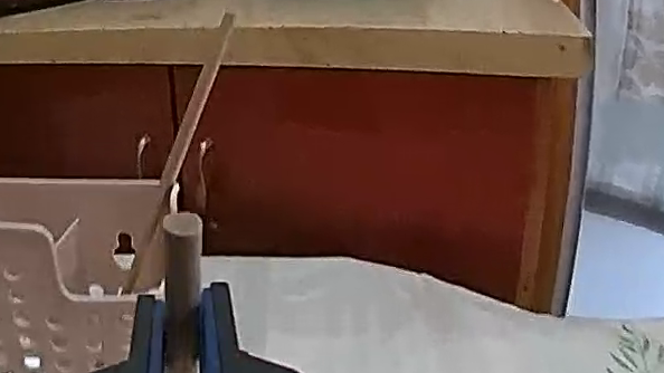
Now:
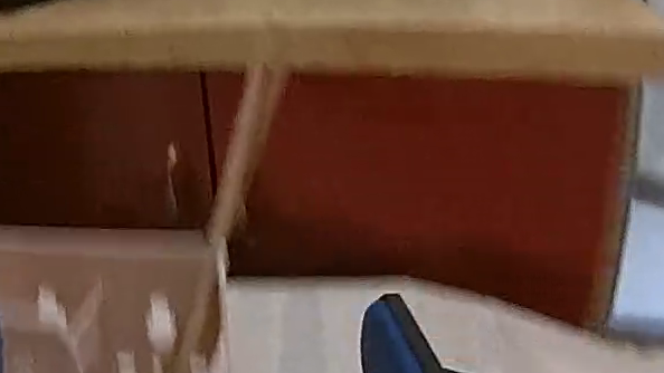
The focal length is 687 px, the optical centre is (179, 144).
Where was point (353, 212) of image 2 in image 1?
[302, 195]
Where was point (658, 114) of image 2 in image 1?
[608, 126]
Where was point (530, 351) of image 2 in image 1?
[452, 305]
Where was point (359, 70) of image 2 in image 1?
[306, 67]
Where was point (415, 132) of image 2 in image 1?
[356, 123]
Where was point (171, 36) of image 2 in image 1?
[144, 36]
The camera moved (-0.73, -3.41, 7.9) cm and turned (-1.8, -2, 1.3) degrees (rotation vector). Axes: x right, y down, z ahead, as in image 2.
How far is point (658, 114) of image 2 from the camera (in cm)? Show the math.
In image 1: (608, 126)
Lens distortion: too large to triangulate
Depth: about 108.6 cm
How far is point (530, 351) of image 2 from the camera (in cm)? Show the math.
In image 1: (452, 305)
Lens distortion: too large to triangulate
Depth: about 40.2 cm
